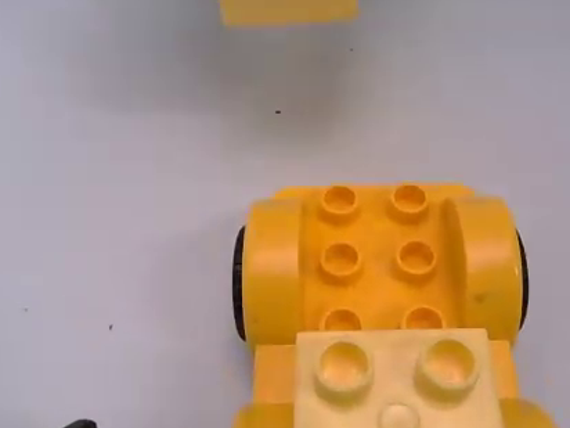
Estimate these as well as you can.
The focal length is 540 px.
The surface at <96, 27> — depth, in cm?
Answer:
roughly 21.4 cm
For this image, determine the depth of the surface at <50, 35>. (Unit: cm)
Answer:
roughly 21.3 cm
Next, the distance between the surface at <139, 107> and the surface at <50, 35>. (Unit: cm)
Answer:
roughly 5.7 cm
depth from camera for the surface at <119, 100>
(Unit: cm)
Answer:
roughly 18.7 cm
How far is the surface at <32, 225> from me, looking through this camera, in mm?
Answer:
roughly 158 mm
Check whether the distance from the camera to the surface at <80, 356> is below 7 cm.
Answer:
nope
